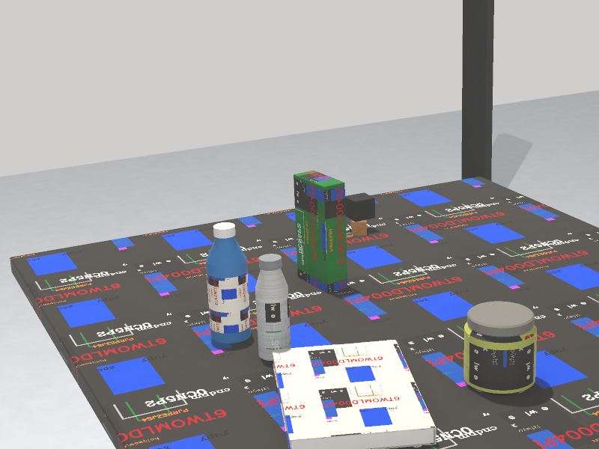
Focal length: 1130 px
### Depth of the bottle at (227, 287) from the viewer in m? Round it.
1.5 m.

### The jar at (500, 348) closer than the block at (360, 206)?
Yes.

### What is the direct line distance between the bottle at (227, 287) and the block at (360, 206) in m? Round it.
0.5 m.

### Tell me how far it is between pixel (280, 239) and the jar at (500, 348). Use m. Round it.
0.7 m.

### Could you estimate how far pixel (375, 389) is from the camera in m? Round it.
1.4 m.

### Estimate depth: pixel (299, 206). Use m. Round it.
1.8 m.

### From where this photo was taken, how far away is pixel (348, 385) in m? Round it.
1.4 m.

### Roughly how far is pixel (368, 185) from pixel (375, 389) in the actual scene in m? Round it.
4.1 m.

